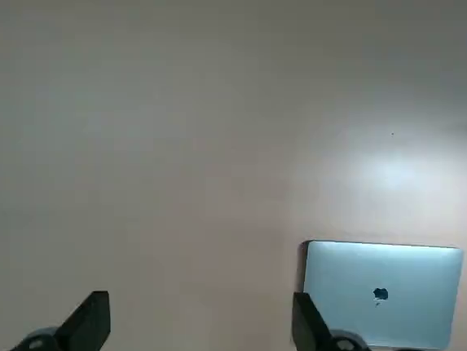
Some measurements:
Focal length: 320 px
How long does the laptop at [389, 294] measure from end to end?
30.0 cm
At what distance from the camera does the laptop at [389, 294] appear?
61.3 cm
